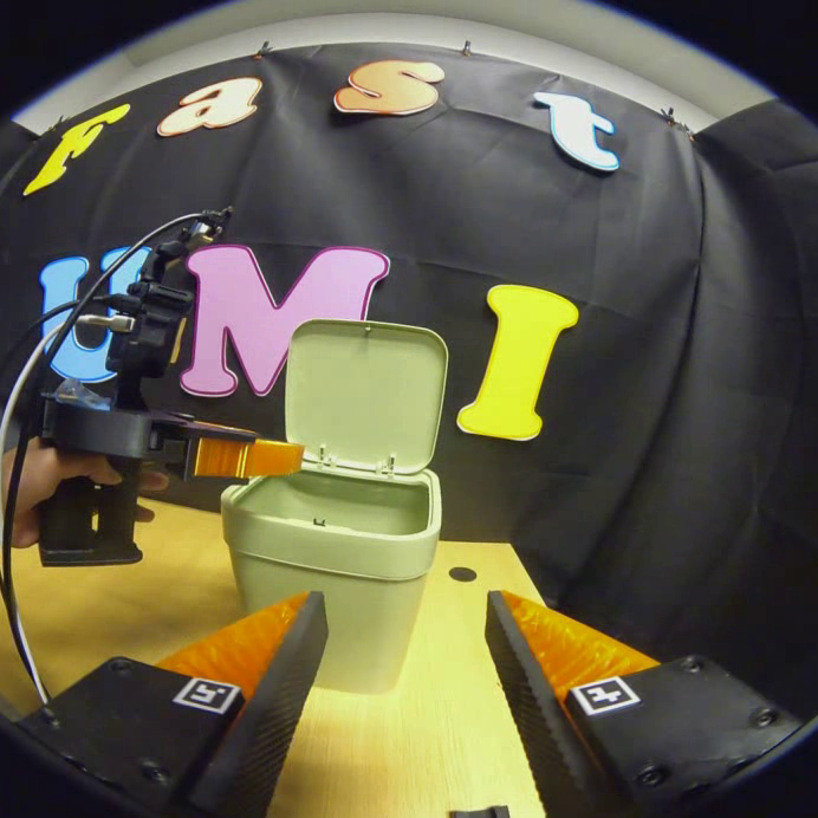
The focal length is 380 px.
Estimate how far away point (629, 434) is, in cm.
68.4
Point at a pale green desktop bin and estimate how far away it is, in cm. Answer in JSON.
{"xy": [309, 527], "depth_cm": 29.3}
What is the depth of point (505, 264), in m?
0.553
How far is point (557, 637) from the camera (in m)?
0.101
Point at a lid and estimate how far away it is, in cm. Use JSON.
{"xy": [367, 368], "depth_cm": 44.0}
